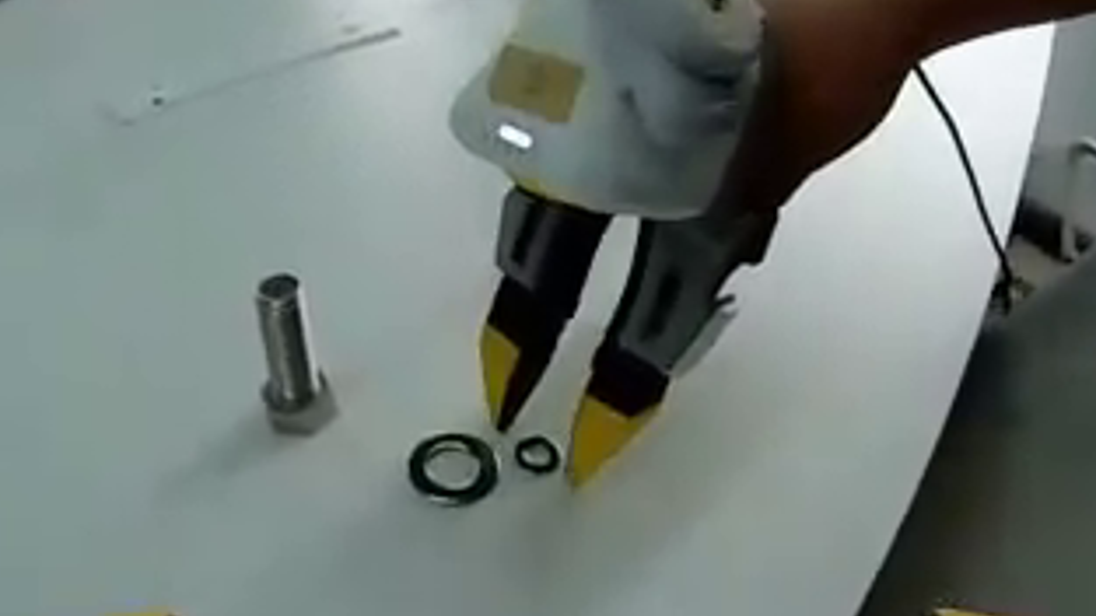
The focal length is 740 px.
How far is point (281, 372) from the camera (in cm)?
27.5
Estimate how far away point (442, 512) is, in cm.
26.8
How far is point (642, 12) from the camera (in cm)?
15.3
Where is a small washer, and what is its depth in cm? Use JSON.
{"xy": [432, 449], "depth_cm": 29.0}
